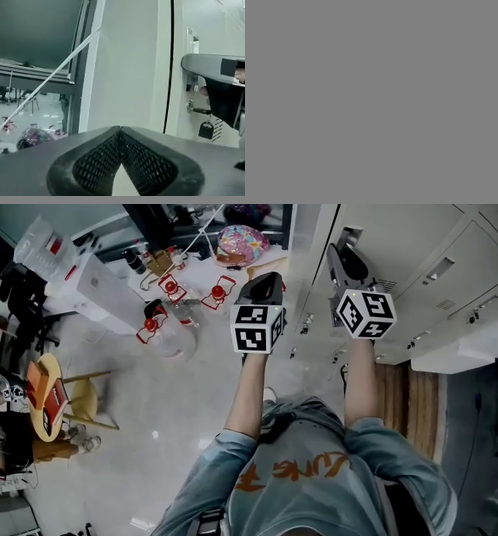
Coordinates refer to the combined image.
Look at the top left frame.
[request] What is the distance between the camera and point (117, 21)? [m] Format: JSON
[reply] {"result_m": 0.339}
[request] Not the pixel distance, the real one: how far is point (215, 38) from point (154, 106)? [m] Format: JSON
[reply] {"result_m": 0.250}
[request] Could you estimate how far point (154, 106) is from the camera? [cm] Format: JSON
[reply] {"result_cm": 19.5}
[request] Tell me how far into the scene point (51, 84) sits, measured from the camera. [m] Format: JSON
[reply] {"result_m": 0.735}
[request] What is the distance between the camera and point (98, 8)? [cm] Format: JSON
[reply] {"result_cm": 71.0}
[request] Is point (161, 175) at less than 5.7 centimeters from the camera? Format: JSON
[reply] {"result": false}
